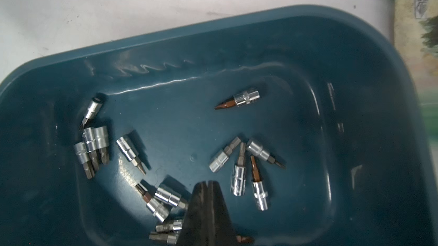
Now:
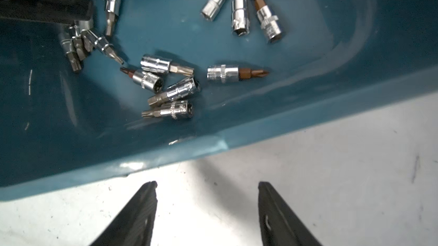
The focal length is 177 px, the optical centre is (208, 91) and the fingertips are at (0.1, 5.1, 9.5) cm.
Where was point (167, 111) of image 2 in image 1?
[172, 241]
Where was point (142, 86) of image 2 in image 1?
[153, 214]
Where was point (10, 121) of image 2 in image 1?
out of view
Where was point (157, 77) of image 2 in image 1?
[167, 213]
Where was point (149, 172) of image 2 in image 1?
out of view
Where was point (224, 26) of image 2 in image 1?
[224, 180]
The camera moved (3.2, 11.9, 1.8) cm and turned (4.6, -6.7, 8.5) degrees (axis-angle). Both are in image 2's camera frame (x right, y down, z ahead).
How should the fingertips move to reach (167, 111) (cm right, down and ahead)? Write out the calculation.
Same point in image 1: (172, 241)
Lens distortion: small
With the camera's turn undone = (172, 241) rotated by (-4.6, 6.7, -8.5) degrees = (216, 268)
Disparity in y = 268 − 111 = 157 px
Pixels from centre = 268 − 91 = 177 px
Depth = (focal length × move down − pixels from centre × move ahead) / disparity = (177 × 11.9 − 177 × 1.8) / 157 = (2106.3 − 318.6) / 157 = 1787.7 / 157 = 11.4 cm
Right of the camera = (x − centre x) × depth / focal length = (167 − 208) × 11.4 / 177 = -2.6 cm
Down from the camera = (y − centre y) × depth / focal length = (111 − 91) × 11.4 / 177 = 1.3 cm
From the fingertips = (right, down, depth) − fingertips = (-2.6, 1.3, 11.4) − (0.1, 5.1, 9.5) = (-2.7, -3.8, 1.9) cm
Would the fingertips close on that exact spot? no
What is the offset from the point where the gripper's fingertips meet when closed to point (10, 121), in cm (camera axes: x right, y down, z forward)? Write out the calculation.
Same point in image 1: out of view, so can't triangulate
Estimated depth ≈ 11.0 cm
Right of the camera = (x − centre x) × depth / focal length = (10 − 208) × 11.0 / 177 = -12.3 cm
Down from the camera = (y − centre y) × depth / focal length = (121 − 91) × 11.0 / 177 = 1.9 cm
From the fingertips = (right, down, depth) − fingertips = (-12.3, 1.9, 11.0) − (0.1, 5.1, 9.5) = (-12.4, -3.2, 1.5) cm
Would the fingertips close on that exact spot? no
